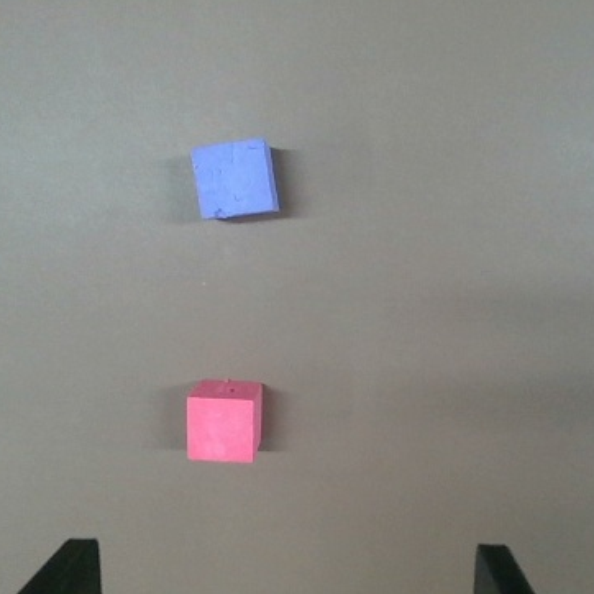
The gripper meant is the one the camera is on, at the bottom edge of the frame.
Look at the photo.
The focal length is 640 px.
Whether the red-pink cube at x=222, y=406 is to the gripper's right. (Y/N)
N.
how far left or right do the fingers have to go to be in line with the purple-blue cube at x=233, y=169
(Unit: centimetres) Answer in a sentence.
The arm's lateral step to align the jaws with the purple-blue cube at x=233, y=169 is 6.9 centimetres to the left.
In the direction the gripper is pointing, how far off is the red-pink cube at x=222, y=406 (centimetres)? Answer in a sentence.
The fingertips would come level with the red-pink cube at x=222, y=406 after a forward move of 39.7 centimetres.
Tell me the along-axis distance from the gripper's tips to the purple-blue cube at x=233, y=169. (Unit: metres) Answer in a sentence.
The approach-axis offset between the TCP and the purple-blue cube at x=233, y=169 is 0.377 metres.
